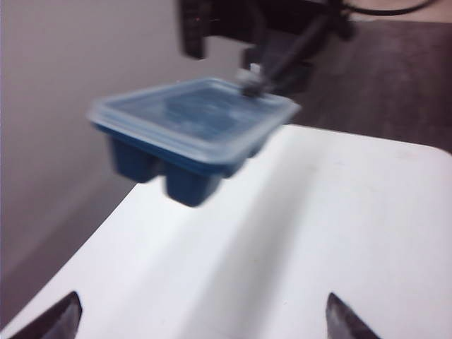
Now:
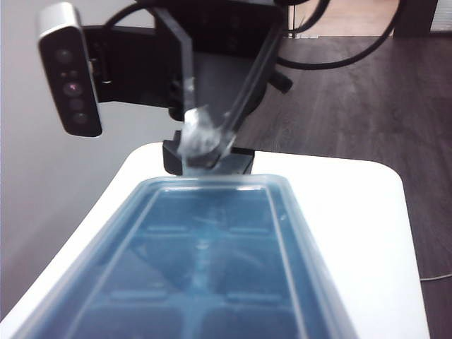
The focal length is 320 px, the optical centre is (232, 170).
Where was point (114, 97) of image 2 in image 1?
moved
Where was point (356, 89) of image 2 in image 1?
[409, 77]
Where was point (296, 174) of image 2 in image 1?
[349, 152]
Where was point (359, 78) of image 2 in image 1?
[414, 67]
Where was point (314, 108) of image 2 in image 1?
[362, 94]
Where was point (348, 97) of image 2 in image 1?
[400, 86]
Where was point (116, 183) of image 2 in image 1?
hidden
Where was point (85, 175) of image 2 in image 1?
hidden
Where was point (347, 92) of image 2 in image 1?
[400, 80]
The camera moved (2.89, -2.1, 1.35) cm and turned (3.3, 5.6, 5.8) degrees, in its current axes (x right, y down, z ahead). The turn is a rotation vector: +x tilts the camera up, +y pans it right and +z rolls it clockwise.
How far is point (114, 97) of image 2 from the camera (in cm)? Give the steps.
Match in image 1: it moved, so can't triangulate
Estimated depth ≈ 21.5 cm
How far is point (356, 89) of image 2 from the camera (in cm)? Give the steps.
Match in image 1: (409, 77)
Lens distortion: small
Corrected for the turn = (409, 77) rotated by (-3.3, -5.6, -5.8) degrees = (359, 86)
Disparity in x = 359 - 356 = 3 px, too small to triangulate
Estimated depth ≈ 232.1 cm
